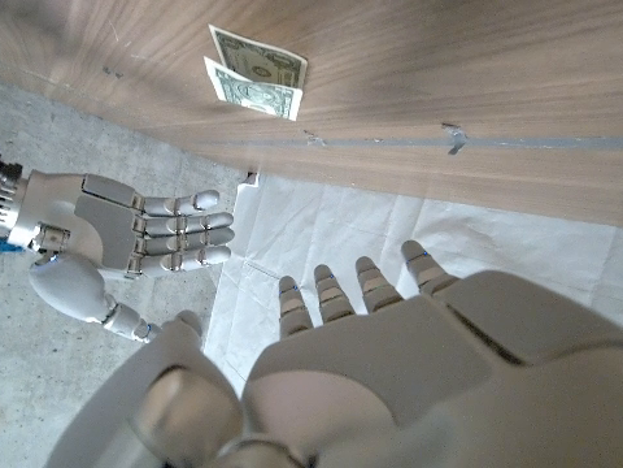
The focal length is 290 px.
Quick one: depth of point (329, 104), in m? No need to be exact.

0.26 meters

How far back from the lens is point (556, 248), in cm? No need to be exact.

41 centimeters

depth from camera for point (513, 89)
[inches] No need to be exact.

8 inches

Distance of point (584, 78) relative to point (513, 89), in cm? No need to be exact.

3 centimeters

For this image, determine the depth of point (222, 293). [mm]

1006 millimeters

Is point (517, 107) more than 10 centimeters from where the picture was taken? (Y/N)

Y

